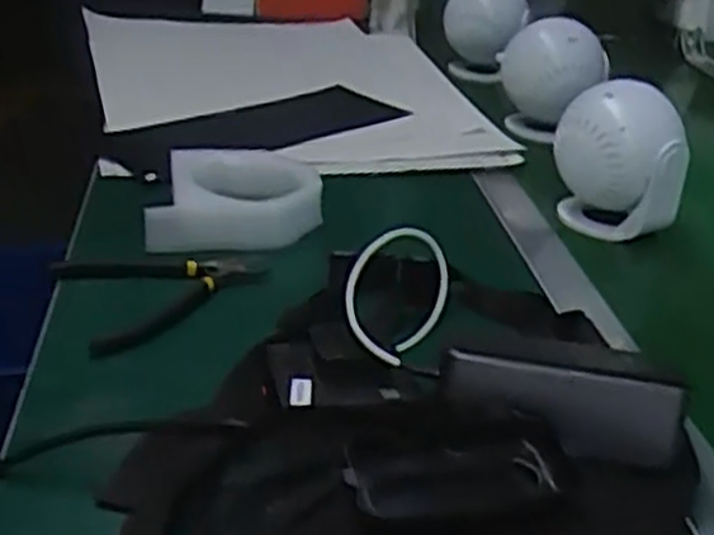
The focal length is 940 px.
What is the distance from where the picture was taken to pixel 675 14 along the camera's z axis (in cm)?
137.6

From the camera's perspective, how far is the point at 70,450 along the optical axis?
19.03 inches

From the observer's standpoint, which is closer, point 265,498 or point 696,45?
point 265,498

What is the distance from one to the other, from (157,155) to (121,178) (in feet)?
0.157

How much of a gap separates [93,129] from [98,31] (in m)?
0.557

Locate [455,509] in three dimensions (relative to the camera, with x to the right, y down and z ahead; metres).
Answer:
(0.046, 0.112, 0.435)

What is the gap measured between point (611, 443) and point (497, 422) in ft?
0.201

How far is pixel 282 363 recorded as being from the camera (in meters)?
0.525

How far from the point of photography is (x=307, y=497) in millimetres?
456

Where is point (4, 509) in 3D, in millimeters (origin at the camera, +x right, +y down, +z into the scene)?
(-168, 115, 453)

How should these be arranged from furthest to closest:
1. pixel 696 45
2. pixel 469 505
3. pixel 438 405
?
pixel 696 45
pixel 438 405
pixel 469 505

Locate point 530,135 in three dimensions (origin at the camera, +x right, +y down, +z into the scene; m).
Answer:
(0.192, -0.146, 1.036)

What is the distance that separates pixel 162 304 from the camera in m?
0.648

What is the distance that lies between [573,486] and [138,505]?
0.211 meters

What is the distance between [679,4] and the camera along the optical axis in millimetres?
1388

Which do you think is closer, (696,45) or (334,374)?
(334,374)

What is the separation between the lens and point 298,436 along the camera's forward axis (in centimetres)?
47.0

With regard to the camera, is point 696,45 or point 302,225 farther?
point 696,45

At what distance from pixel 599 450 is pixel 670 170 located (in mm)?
352

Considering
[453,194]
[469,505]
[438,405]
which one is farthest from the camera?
[453,194]

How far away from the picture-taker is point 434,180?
0.871m

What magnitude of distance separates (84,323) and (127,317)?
0.028 m

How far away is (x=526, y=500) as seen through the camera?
0.436 meters
